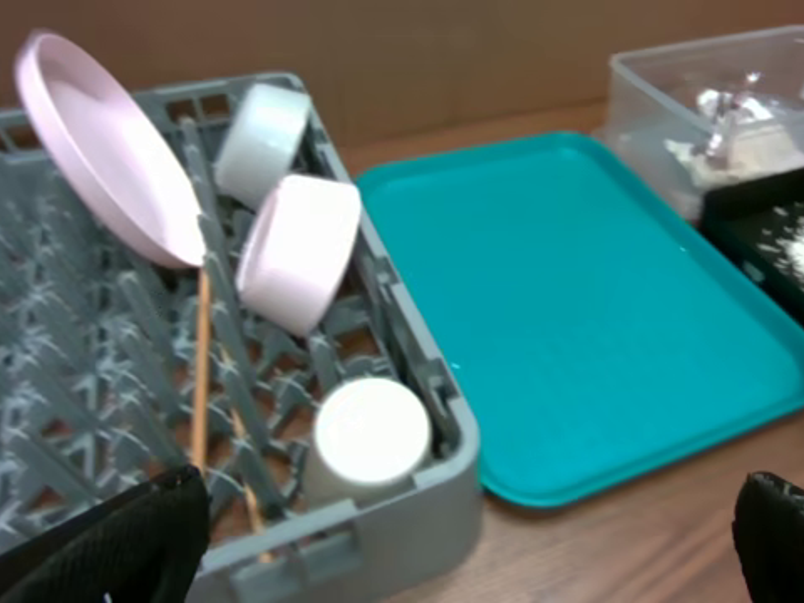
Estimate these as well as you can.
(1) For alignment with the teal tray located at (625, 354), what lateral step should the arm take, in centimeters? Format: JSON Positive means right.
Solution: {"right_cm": 12.3}
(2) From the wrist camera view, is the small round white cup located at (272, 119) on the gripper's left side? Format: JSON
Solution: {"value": true}
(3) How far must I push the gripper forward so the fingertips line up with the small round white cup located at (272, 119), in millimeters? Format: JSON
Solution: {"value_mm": 399}
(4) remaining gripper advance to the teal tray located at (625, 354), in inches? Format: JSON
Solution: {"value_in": 12.1}
